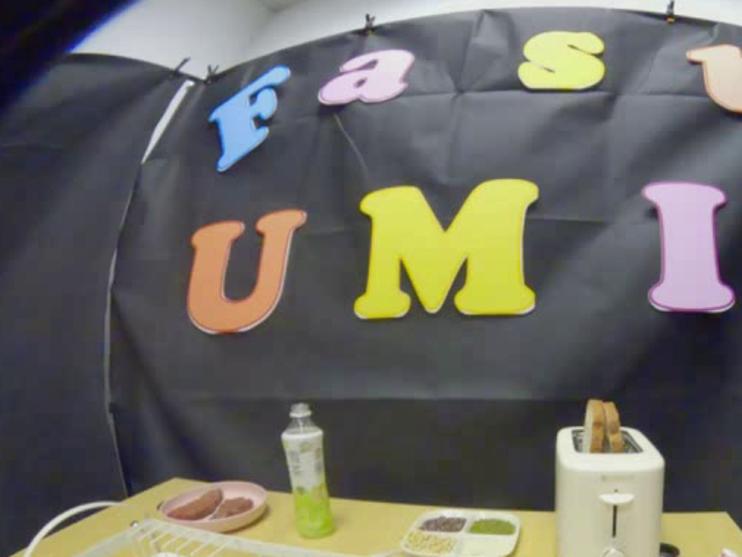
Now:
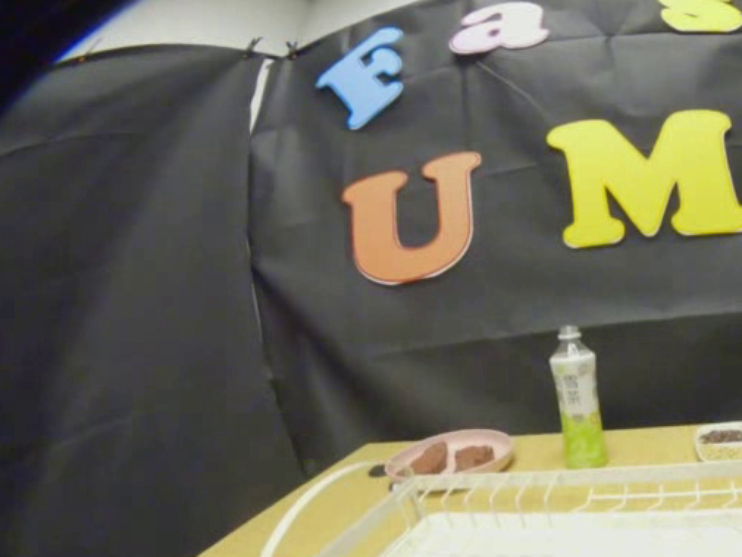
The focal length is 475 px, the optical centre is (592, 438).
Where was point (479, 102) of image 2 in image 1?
[322, 157]
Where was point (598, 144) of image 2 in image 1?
[404, 213]
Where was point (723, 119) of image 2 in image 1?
[532, 191]
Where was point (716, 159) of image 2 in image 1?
[512, 234]
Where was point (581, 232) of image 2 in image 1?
[370, 303]
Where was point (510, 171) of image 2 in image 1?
[325, 233]
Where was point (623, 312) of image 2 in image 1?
[396, 387]
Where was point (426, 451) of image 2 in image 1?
[205, 495]
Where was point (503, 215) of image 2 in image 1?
[311, 277]
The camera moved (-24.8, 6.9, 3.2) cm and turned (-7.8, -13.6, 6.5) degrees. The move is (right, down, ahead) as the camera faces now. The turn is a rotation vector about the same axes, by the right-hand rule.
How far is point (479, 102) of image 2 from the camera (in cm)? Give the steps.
In image 1: (322, 157)
Lens distortion: too large to triangulate
Estimated depth: about 69.4 cm
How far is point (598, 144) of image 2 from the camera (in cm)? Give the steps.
In image 1: (404, 213)
Lens distortion: too large to triangulate
Estimated depth: about 71.7 cm
